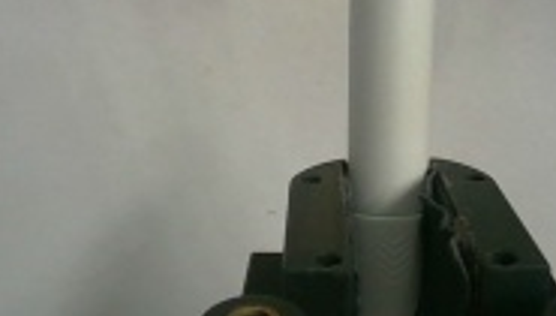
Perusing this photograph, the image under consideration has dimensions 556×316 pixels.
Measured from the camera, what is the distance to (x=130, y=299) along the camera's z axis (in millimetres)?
145

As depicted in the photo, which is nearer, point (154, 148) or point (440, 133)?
point (154, 148)

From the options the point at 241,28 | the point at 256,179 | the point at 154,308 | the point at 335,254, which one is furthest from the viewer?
the point at 241,28

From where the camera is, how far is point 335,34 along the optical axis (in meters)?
0.206

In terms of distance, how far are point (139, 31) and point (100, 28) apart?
0.033 ft

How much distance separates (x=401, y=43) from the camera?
0.269 feet

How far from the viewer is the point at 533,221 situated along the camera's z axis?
19.4cm

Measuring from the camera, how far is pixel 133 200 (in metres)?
0.158

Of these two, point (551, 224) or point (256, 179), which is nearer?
point (256, 179)

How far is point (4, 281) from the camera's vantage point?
5.49 inches

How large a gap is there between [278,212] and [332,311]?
0.311 ft

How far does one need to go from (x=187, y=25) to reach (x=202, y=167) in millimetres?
45

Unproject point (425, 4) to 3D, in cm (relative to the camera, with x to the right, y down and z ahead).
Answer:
(1.9, -1.9, 8.2)

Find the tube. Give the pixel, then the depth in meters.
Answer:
[389,28], 0.082 meters

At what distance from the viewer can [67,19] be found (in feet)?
0.582

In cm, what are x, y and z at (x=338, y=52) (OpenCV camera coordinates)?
(1.9, -3.2, 20.3)

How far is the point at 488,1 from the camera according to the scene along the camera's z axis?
240 mm
